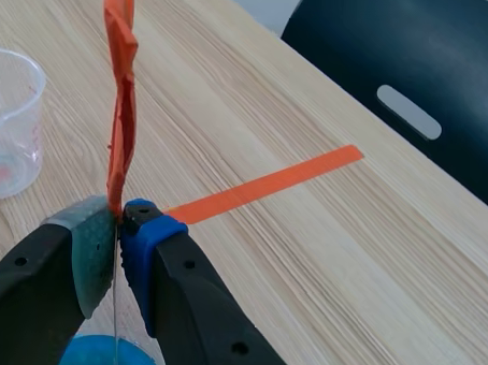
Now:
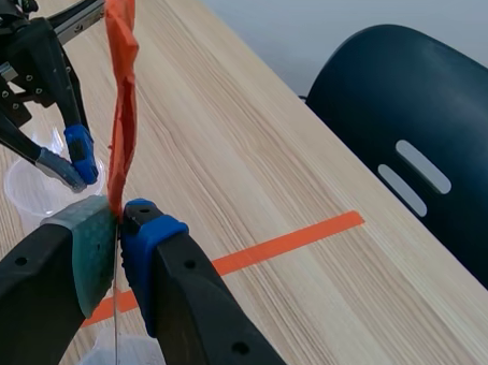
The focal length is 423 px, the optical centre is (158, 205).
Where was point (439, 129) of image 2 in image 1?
[426, 67]
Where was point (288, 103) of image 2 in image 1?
[263, 39]
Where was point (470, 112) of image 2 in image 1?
[460, 44]
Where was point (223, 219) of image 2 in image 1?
[199, 156]
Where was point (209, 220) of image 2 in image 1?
[182, 157]
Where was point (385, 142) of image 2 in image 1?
[366, 89]
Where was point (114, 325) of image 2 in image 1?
hidden
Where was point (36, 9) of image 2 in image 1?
out of view
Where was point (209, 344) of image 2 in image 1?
on the gripper
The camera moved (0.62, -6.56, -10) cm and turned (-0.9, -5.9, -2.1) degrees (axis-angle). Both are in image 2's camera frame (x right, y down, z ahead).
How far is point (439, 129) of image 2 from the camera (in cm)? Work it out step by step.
Match in image 1: (426, 67)
Lens distortion: small
With the camera's turn undone = (426, 67) rotated by (0.9, 5.9, 2.1) degrees = (499, 60)
Disparity in y = 60 − 129 = -69 px
Pixels from centre = 60 − 205 = -145 px
Depth = (focal length × move down − pixels from centre × move ahead) ÷ disparity = (423 × (-6.56) − (-145) × (-10)) ÷ (-69) = (-2774.88 − 1450) ÷ (-69) = -4224.88 ÷ (-69) = 61.2 cm
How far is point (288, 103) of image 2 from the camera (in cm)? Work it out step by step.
Match in image 1: (263, 39)
Lens distortion: small
With the camera's turn undone = (263, 39) rotated by (0.9, 5.9, 2.1) degrees = (318, 31)
Disparity in y = 31 − 103 = -72 px
Pixels from centre = 31 − 205 = -174 px
Depth = (focal length × move down − pixels from centre × move ahead) ÷ disparity = (423 × (-6.56) − (-174) × (-10)) ÷ (-72) = (-2774.88 − 1740) ÷ (-72) = -4514.88 ÷ (-72) = 62.7 cm
